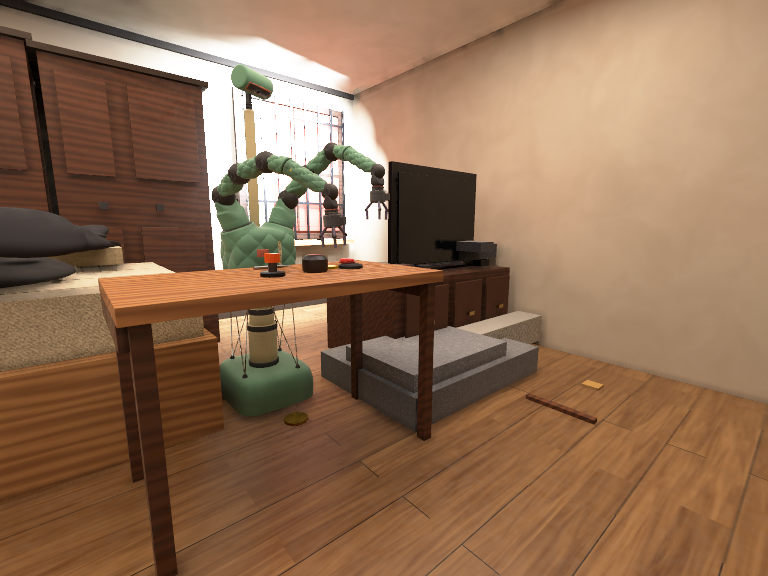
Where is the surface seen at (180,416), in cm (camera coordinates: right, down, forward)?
(-95.0, 60.0, 171.1)

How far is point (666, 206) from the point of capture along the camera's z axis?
7.859ft

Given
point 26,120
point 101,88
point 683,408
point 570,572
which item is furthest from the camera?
point 101,88

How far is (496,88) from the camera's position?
3.217 m

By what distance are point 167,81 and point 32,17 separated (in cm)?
124.4

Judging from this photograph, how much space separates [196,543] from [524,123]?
11.133ft

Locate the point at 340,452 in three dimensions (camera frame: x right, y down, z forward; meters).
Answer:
(-0.198, 0.748, 1.666)

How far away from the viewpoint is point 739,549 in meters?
1.173

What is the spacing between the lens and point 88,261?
230.2 cm

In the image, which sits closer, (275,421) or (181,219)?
(275,421)

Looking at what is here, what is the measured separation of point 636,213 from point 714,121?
2.069ft

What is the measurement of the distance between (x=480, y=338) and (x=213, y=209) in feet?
9.993

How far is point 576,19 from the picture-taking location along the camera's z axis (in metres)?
2.681

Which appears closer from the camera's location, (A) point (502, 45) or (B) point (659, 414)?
(B) point (659, 414)

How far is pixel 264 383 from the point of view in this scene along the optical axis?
6.456ft

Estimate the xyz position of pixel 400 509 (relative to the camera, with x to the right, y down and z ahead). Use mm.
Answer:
(60, 806, 1333)

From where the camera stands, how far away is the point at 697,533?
1233mm

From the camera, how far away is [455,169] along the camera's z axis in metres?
3.643

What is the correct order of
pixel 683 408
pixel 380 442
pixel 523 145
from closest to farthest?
pixel 380 442 → pixel 683 408 → pixel 523 145

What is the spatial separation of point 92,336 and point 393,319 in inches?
61.02

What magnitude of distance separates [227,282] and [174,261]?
1.958 metres

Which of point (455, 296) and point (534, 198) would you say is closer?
point (455, 296)

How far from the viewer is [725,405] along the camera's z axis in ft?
6.947
